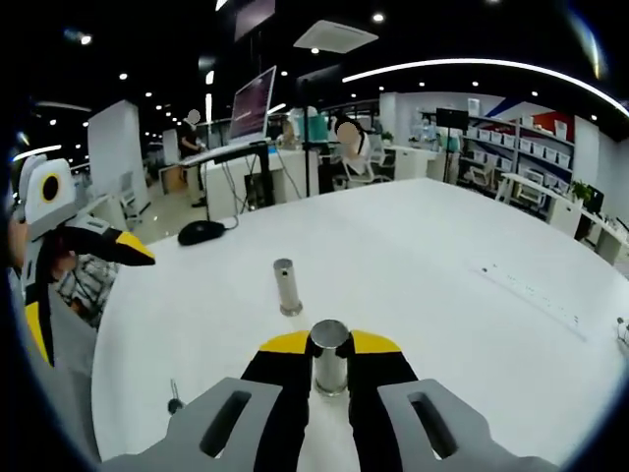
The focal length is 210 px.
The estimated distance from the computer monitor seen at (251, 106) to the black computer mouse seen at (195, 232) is 48.3 centimetres.
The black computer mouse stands 3.3 centimetres high.
